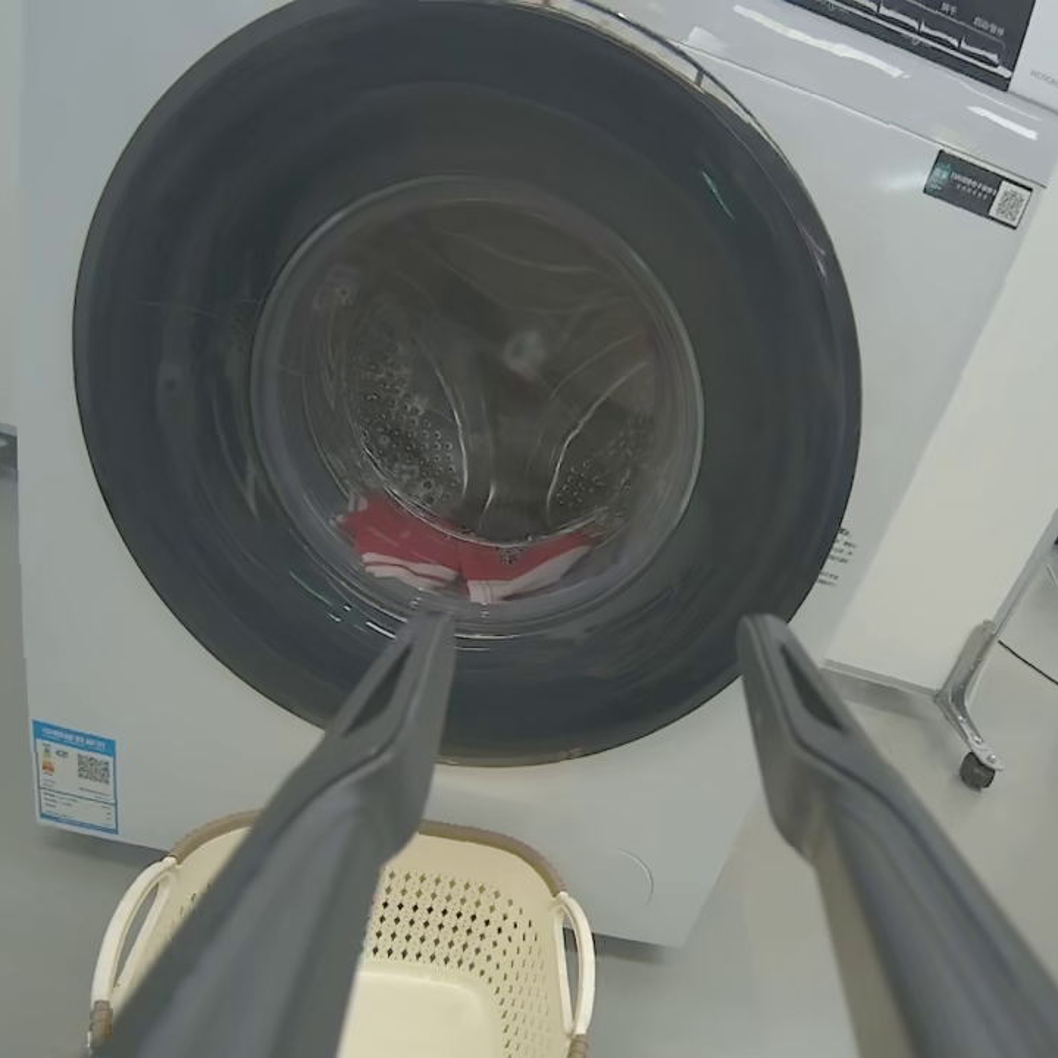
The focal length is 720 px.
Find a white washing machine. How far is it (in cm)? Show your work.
Position in the image: (512, 276)
Opposite edges: (19, 471), (911, 471)
Apparent span = 911 − 19 = 892 px
Real span ≈ 59.9 cm
Distance from the camera = focal length × real span / apparent span = 720 × 59.9 / 892 = 48.3 cm
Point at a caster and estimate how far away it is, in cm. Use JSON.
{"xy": [976, 773], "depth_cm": 118.3}
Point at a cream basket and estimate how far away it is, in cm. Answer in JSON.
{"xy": [460, 989], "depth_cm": 59.8}
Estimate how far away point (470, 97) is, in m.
0.39
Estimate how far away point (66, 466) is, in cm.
47.3
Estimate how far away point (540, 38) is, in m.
0.36
